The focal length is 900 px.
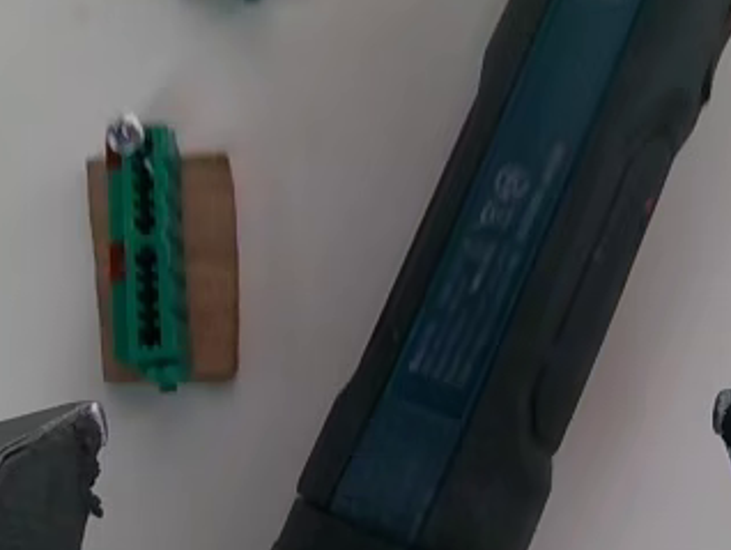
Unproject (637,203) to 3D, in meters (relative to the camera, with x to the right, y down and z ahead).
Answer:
(0.044, -0.011, 0.147)

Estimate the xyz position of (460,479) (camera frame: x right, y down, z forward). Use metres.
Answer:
(0.014, 0.030, 0.131)

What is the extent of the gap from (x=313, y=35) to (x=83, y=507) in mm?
121

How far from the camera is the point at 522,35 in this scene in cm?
15.5

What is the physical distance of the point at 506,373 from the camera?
0.443 feet

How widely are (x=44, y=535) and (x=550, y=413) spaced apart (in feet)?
0.261

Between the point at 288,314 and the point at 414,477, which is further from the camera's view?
the point at 288,314

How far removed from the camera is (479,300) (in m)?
0.137

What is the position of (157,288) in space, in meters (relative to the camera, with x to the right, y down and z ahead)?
(-0.038, 0.003, 0.166)

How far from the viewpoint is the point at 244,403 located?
17.4 cm

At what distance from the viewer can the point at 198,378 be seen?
170mm

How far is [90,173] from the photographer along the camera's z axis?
0.174 meters

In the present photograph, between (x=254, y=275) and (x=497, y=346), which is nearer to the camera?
(x=497, y=346)

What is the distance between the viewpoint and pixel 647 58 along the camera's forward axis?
0.150 meters

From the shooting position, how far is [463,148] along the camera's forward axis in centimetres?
15.2

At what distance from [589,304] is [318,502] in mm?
52

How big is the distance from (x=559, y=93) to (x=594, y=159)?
0.012 metres

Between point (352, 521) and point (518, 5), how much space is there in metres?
0.092

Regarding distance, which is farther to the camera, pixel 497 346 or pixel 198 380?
pixel 198 380

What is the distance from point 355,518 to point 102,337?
0.218 feet

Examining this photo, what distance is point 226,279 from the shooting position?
0.559ft
